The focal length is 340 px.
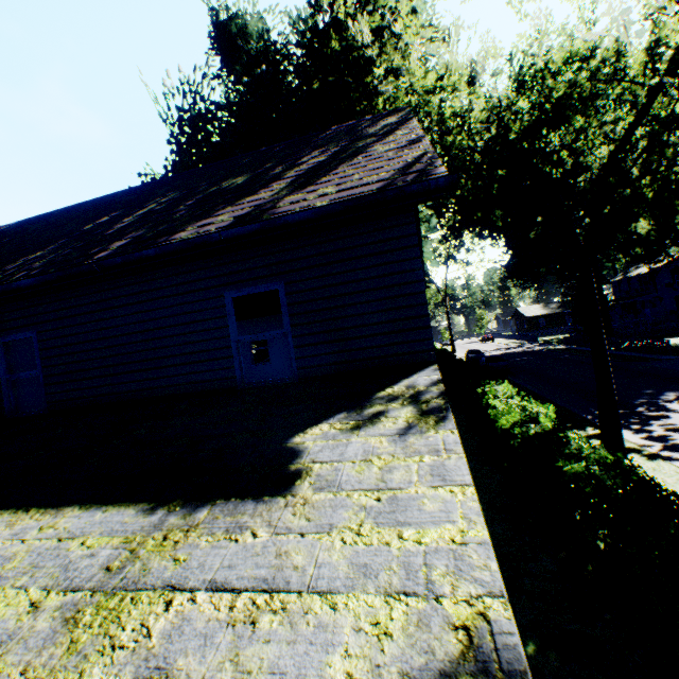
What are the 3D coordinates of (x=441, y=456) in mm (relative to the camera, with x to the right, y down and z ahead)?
(773, 885, 2562)

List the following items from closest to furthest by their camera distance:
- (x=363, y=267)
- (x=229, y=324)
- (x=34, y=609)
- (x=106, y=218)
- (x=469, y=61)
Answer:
1. (x=34, y=609)
2. (x=363, y=267)
3. (x=229, y=324)
4. (x=106, y=218)
5. (x=469, y=61)

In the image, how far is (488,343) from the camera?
240 ft

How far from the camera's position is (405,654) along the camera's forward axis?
1.32 meters

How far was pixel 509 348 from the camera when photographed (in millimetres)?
53375

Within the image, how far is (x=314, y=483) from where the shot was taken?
254cm

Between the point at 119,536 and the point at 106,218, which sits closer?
the point at 119,536

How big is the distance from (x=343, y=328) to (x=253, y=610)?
3784mm

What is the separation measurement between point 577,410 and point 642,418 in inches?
105

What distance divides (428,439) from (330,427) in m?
1.03

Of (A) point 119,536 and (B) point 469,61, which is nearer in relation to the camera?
(A) point 119,536

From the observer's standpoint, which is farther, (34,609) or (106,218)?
(106,218)

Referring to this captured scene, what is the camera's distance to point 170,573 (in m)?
1.95

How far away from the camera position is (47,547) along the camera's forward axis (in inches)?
94.4

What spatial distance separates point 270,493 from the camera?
2520 millimetres

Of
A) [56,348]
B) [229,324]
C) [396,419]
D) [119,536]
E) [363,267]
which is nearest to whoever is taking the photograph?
[119,536]

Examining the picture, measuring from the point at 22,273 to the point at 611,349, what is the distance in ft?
145

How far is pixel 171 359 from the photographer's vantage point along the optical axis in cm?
575

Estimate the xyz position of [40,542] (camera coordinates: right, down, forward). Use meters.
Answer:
(-2.18, 1.48, 2.47)

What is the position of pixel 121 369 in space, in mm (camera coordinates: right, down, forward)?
(-3843, 533, 5984)

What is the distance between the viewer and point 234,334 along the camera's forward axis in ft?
18.0

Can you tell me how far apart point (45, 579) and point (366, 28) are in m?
11.8

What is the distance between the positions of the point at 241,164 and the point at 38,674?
34.0 ft
